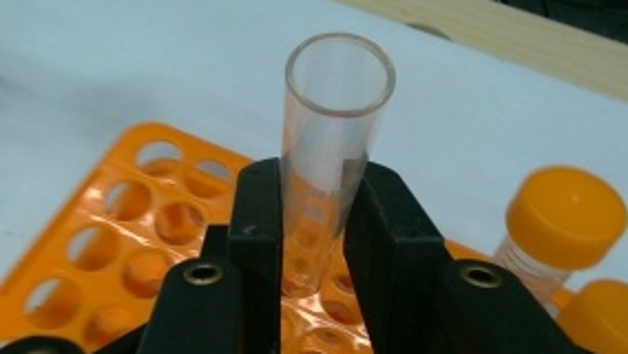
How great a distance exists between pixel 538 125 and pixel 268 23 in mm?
180

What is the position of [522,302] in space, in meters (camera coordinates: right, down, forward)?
(0.027, 0.016, 0.066)

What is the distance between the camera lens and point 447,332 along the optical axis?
2.64 inches

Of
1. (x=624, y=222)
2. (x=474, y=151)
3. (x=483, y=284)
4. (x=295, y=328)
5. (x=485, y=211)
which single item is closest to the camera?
(x=483, y=284)

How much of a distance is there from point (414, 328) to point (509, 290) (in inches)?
0.68

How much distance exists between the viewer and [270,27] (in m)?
0.317

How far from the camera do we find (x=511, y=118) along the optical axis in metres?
0.300

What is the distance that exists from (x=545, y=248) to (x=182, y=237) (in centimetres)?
12.0

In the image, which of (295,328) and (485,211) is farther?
(485,211)

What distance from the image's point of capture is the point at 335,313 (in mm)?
168

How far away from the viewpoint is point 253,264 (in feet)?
0.243

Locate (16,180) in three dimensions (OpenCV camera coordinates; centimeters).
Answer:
(-14.9, 0.2, 22.6)

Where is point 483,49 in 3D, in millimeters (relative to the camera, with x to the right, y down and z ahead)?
(124, -95, 367)

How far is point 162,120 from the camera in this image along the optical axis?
10.27 inches

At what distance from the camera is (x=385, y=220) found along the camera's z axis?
0.080m

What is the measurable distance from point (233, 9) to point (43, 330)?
0.789ft

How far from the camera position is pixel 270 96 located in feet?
0.927

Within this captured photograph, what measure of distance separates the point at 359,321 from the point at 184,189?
81 millimetres

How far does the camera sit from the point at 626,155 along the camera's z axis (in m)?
0.296

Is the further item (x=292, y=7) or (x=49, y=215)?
(x=292, y=7)

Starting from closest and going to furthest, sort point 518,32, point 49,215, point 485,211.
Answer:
point 49,215
point 485,211
point 518,32

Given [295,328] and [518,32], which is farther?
[518,32]

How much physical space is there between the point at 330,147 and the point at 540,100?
0.280 meters
